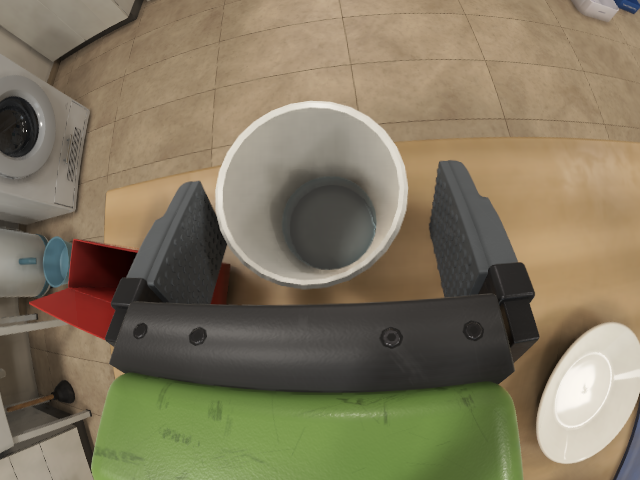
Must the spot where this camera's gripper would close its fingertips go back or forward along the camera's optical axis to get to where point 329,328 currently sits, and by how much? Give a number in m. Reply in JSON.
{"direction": "back", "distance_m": 0.066}

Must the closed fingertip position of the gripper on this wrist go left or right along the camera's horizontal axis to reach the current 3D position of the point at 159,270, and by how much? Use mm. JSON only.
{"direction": "left", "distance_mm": 52}

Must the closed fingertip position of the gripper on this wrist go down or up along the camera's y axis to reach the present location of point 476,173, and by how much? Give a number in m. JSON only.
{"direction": "up", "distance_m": 0.030}

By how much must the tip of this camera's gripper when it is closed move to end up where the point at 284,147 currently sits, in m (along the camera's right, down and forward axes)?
(-0.016, -0.026, 0.007)

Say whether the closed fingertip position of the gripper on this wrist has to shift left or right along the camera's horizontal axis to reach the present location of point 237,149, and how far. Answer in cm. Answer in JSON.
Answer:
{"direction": "left", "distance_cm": 3.1}

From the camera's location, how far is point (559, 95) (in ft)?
3.36

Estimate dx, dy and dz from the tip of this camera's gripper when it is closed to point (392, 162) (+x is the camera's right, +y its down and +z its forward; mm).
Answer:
(26, -12, -23)

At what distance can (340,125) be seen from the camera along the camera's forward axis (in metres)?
0.12

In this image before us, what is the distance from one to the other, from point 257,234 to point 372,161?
0.06 m

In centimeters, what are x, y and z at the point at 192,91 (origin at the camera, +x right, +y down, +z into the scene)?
(-58.4, -68.0, 125.0)

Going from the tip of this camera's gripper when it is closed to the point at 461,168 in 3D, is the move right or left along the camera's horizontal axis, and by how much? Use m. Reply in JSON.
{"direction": "right", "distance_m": 0.051}

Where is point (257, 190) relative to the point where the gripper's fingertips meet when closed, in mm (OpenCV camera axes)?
(-29, -8, 13)

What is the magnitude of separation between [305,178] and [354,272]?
9.1cm

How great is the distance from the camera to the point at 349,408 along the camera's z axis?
5.2 centimetres

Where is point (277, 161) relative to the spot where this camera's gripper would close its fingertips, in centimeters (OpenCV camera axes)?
(-2.0, -2.2, 1.3)

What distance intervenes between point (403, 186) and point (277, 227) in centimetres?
8.8

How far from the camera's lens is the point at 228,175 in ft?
0.38

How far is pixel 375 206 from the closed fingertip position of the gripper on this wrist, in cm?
5.1

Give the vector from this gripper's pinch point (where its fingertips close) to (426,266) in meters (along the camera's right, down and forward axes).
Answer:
(0.067, 0.032, 0.061)

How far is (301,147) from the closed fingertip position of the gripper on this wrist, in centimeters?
3.2
